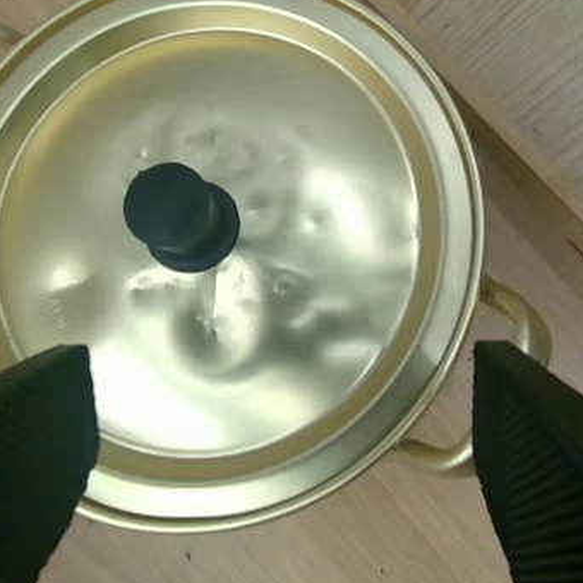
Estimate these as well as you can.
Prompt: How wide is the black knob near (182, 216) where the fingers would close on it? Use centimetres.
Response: Somewhere near 2.4cm.

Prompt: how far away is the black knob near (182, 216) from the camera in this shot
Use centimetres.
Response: That's 17.4cm.

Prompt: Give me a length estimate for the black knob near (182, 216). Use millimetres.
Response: My estimate is 35mm.

